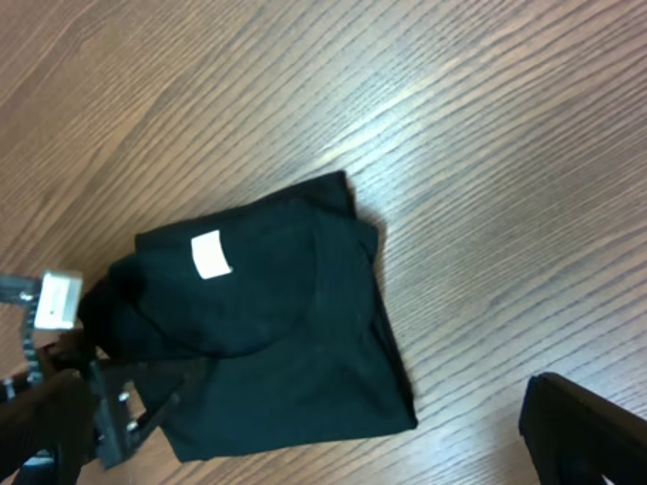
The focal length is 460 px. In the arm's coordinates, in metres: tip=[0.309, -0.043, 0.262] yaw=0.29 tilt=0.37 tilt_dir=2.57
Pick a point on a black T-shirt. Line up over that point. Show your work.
Black T-shirt: at (306, 384)
Spot straight below the gripper: (395, 221)
Offset right in the picture ~ -0.064 m
Offset up in the picture ~ -0.131 m
Picture right, in the arm's axes = (cos(yaw), sin(yaw)) = (cos(0.29), sin(0.29)) = (0.958, 0.286)
Picture up, in the arm's axes = (-sin(yaw), cos(yaw)) = (-0.286, 0.958)
Move = offset right * picture right + offset up * picture up = -0.064 * (0.958, 0.286) + (-0.131) * (-0.286, 0.958) = (-0.024, -0.144) m
New position = tip + move = (0.309, -0.043) + (-0.024, -0.144) = (0.285, -0.187) m
Length of the move = sqrt((-0.024)**2 + (-0.144)**2) = 0.146 m
Lined up to begin with (within 0.02 m)? 0.146 >= 0.02, so no
